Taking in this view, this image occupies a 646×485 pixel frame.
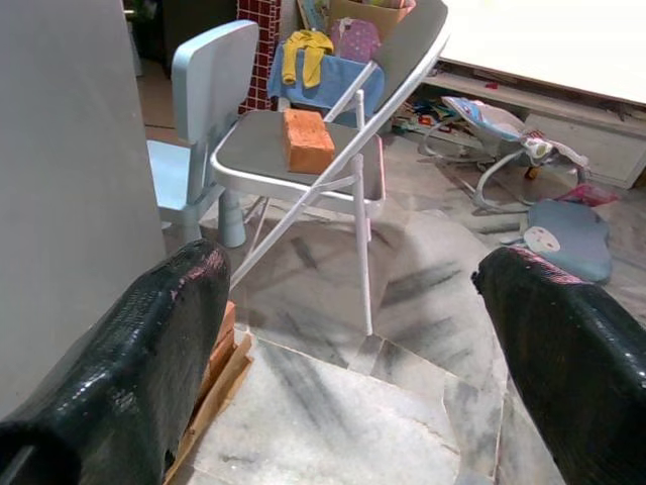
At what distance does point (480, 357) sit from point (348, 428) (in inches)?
16.69

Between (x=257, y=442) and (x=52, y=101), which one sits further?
(x=257, y=442)

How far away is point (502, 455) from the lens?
88.2cm

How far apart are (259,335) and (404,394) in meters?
0.381

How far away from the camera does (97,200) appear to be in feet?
1.690

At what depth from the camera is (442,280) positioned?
1.305 metres

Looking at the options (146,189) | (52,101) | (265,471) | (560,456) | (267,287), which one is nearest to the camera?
(560,456)

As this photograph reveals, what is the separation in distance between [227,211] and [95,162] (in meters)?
0.712

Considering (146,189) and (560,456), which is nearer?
(560,456)

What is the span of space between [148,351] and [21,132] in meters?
0.443

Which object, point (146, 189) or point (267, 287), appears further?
point (267, 287)

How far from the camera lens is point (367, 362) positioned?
1022 mm

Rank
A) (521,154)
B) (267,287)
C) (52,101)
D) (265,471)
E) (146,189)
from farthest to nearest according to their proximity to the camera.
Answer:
(521,154), (267,287), (265,471), (146,189), (52,101)

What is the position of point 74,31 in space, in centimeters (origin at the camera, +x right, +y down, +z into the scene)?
(-26.0, -21.4, 42.5)

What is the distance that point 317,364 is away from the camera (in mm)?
998

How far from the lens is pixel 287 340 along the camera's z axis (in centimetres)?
104.2

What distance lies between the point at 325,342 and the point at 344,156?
50.8cm

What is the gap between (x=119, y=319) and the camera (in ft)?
0.209

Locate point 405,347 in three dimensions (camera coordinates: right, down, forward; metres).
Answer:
(0.215, 0.287, 1.075)

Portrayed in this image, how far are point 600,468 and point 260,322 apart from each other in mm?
1047

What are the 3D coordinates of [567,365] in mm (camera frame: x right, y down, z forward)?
(42, 22, 70)

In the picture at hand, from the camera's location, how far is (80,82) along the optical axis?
0.446 m

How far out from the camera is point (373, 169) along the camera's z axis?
3.173ft
